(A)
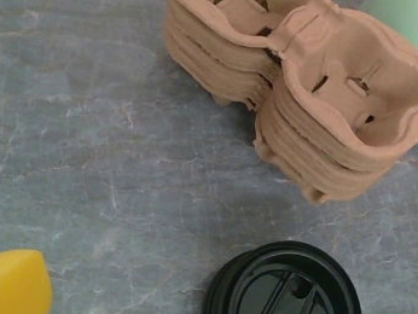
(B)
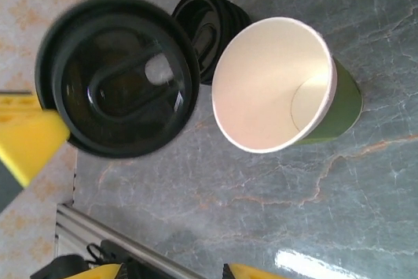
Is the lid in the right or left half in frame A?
right
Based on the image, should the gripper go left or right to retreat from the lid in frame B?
right
